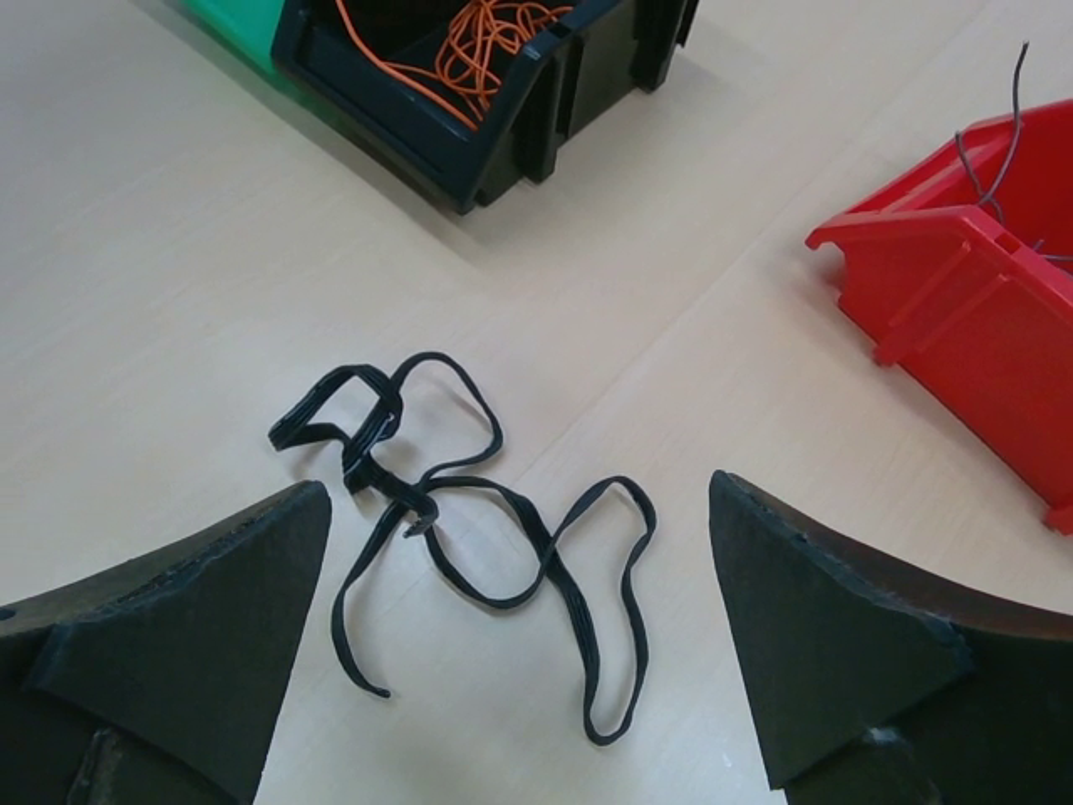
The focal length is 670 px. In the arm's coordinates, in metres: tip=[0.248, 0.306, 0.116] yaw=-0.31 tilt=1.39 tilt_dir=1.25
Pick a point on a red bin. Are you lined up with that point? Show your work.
Red bin: pixel (963, 294)
Spot straight below the gripper: (509, 593)
Error right in the image ≈ 0.156 m
Error up in the image ≈ 0.090 m
Image right, in the arm's axes = (cos(yaw), sin(yaw)) = (cos(-0.31), sin(-0.31)) = (0.952, -0.305)
Image up, in the arm's axes = (-sin(yaw), cos(yaw)) = (0.305, 0.952)
Move = error right × image right + error up × image up = 0.156 × (0.952, -0.305) + 0.090 × (0.305, 0.952) = (0.176, 0.038) m
Target = tip + move = (0.248, 0.306) + (0.176, 0.038) = (0.424, 0.344) m
Distance to move = √(0.176² + 0.038²) = 0.180 m
Lined up (within 0.02 m)? 0.180 ≥ 0.02, so no
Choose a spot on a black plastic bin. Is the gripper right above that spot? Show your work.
Black plastic bin: pixel (609, 49)
Spot straight below the gripper: (509, 593)
Error right in the image ≈ 0.038 m
Error up in the image ≈ 0.214 m
Image right, in the arm's axes = (cos(yaw), sin(yaw)) = (cos(-0.31), sin(-0.31)) = (0.952, -0.305)
Image up, in the arm's axes = (-sin(yaw), cos(yaw)) = (0.305, 0.952)
Move = error right × image right + error up × image up = 0.038 × (0.952, -0.305) + 0.214 × (0.305, 0.952) = (0.101, 0.192) m
Target = tip + move = (0.248, 0.306) + (0.101, 0.192) = (0.349, 0.498) m
Distance to move = √(0.101² + 0.192²) = 0.217 m
Lined up (within 0.02 m)? 0.217 ≥ 0.02, so no
